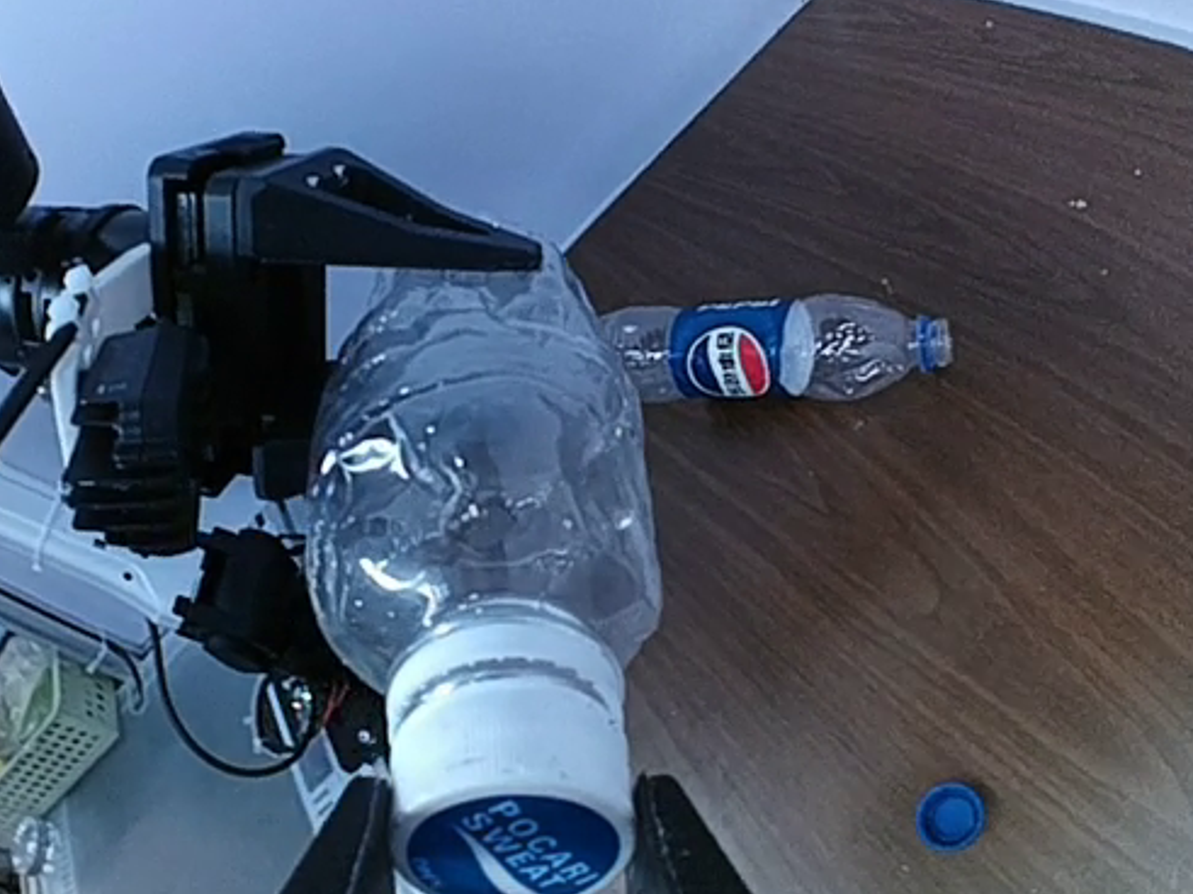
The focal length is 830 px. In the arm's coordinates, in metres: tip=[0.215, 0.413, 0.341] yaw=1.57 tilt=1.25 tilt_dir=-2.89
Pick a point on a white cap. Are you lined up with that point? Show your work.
White cap: at (506, 705)
Spot straight below the gripper: (513, 819)
Error right in the image ≈ 0.006 m
Error up in the image ≈ 0.011 m
Image right, in the arm's axes = (cos(yaw), sin(yaw)) = (cos(1.57), sin(1.57)) = (0.001, 1.000)
Image up, in the arm's axes = (-sin(yaw), cos(yaw)) = (-1.000, 0.001)
Move = error right × image right + error up × image up = 0.006 × (0.001, 1.000) + 0.011 × (-1.000, 0.001) = (-0.011, 0.006) m
Goal = tip + move = (0.215, 0.413) + (-0.011, 0.006) = (0.204, 0.419) m
Distance to move = √((-0.011)² + 0.006²) = 0.013 m
Lined up (within 0.02 m)? 0.013 < 0.02, so yes
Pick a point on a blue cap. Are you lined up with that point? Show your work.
Blue cap: at (951, 819)
Spot straight below the gripper: (513, 819)
Error right in the image ≈ 0.009 m
Error up in the image ≈ 0.034 m
Image right, in the arm's axes = (cos(yaw), sin(yaw)) = (cos(1.57), sin(1.57)) = (0.001, 1.000)
Image up, in the arm's axes = (-sin(yaw), cos(yaw)) = (-1.000, 0.001)
Move = error right × image right + error up × image up = 0.009 × (0.001, 1.000) + 0.034 × (-1.000, 0.001) = (-0.034, 0.009) m
Goal = tip + move = (0.215, 0.413) + (-0.034, 0.009) = (0.181, 0.422) m
Distance to move = √((-0.034)² + 0.009²) = 0.035 m
Lined up (within 0.02 m)? 0.035 ≥ 0.02, so no
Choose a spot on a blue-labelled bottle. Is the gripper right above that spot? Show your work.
Blue-labelled bottle: at (820, 346)
Spot straight below the gripper: (513, 819)
Error right in the image ≈ 0.017 m
Error up in the image ≈ 0.292 m
Image right, in the arm's axes = (cos(yaw), sin(yaw)) = (cos(1.57), sin(1.57)) = (0.001, 1.000)
Image up, in the arm's axes = (-sin(yaw), cos(yaw)) = (-1.000, 0.001)
Move = error right × image right + error up × image up = 0.017 × (0.001, 1.000) + 0.292 × (-1.000, 0.001) = (-0.292, 0.017) m
Goal = tip + move = (0.215, 0.413) + (-0.292, 0.017) = (-0.077, 0.430) m
Distance to move = √((-0.292)² + 0.017²) = 0.292 m
Lined up (within 0.02 m)? 0.292 ≥ 0.02, so no
